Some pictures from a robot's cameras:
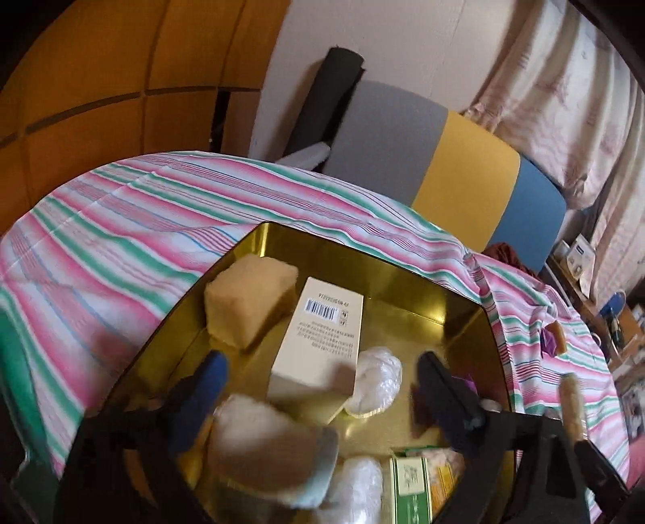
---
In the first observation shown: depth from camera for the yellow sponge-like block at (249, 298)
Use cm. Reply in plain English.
About 17.1 cm from the camera.
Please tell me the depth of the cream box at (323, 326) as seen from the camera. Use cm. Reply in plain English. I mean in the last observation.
Depth: 16.9 cm.
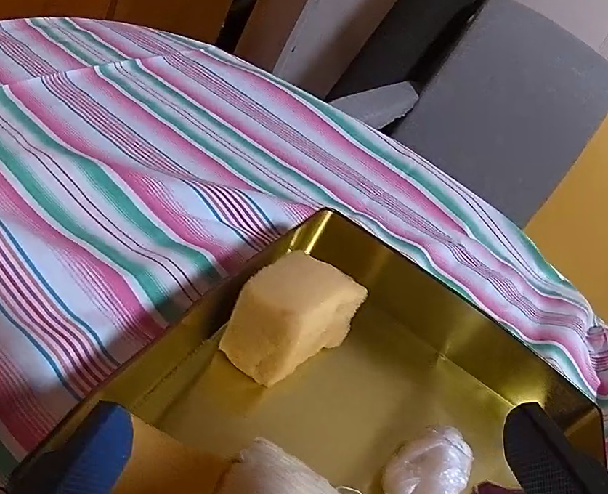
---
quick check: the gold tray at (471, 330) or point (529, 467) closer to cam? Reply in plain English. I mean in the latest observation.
Going with point (529, 467).
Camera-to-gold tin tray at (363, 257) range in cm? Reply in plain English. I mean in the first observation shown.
Somewhere near 25.7 cm.
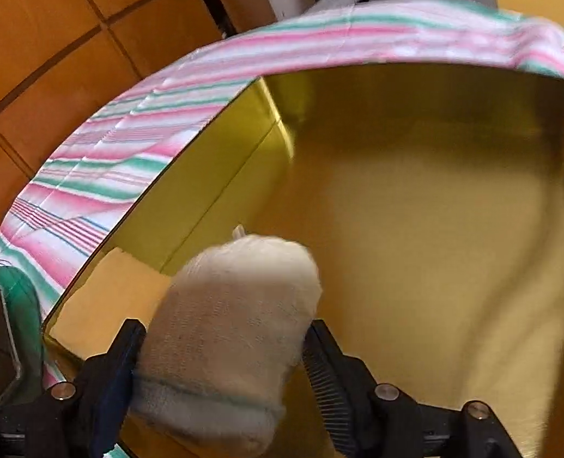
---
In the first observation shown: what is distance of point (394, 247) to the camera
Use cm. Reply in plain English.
I'd estimate 38.0 cm.
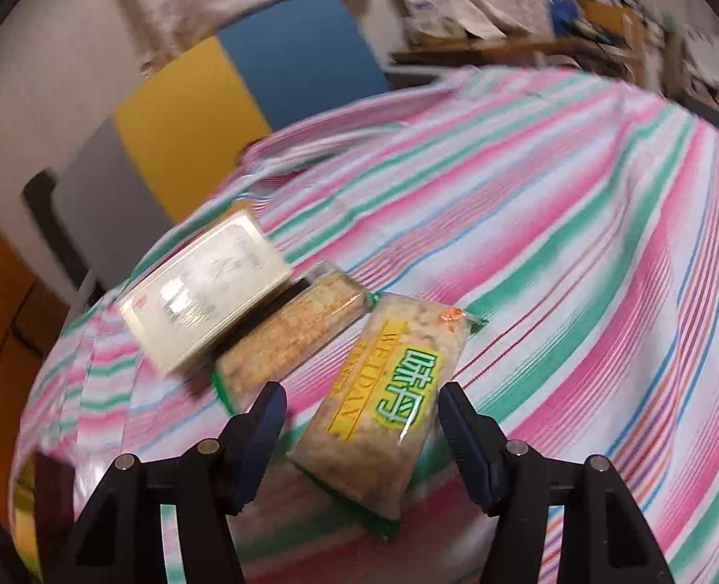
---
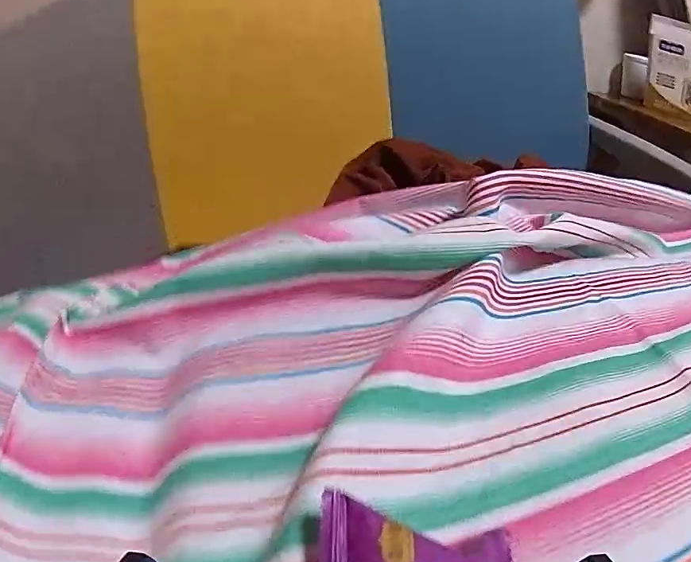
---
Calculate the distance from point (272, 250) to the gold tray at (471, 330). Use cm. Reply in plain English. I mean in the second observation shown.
Roughly 16.2 cm.
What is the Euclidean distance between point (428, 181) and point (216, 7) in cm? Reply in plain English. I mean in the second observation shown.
Around 74.1 cm, point to point.
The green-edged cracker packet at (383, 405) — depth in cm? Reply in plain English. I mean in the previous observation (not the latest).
Roughly 11.7 cm from the viewpoint.
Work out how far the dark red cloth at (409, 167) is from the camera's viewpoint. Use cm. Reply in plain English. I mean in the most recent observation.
That's 51.4 cm.
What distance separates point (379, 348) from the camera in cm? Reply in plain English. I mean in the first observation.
Approximately 19.8 cm.
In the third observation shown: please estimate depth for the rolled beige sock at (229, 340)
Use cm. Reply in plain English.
The rolled beige sock at (229, 340) sits about 9.1 cm away.
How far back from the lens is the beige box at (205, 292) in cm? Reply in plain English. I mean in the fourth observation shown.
It's 16.6 cm away.
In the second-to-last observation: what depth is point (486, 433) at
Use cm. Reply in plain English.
About 7.8 cm.
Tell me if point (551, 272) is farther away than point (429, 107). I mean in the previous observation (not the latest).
no
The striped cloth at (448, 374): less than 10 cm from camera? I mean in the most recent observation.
no
